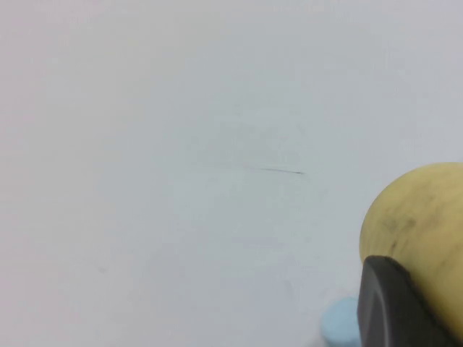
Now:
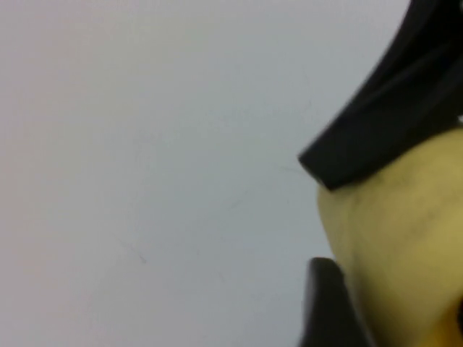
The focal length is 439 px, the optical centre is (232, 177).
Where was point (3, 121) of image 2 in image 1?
out of view
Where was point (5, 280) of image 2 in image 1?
out of view
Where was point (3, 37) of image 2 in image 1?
out of view
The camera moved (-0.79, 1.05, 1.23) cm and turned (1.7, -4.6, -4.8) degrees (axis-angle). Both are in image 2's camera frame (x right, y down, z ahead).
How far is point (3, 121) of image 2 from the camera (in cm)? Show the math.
Match in image 1: out of view, so can't triangulate
Depth by eye ≈ 25.5 cm
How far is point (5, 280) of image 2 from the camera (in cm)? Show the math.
Match in image 1: out of view, so can't triangulate
Depth by eye ≈ 23.8 cm
